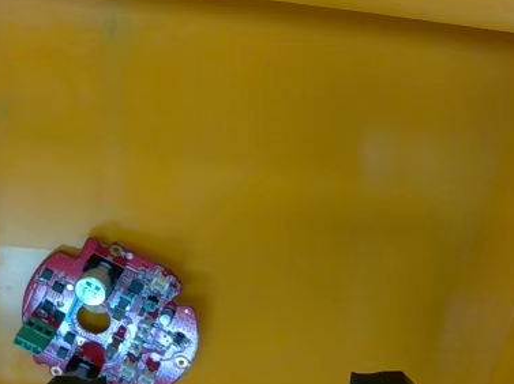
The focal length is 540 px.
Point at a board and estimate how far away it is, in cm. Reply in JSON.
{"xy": [109, 330], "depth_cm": 27.0}
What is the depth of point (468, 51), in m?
0.235
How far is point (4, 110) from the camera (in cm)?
23.7
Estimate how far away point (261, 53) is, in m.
0.232
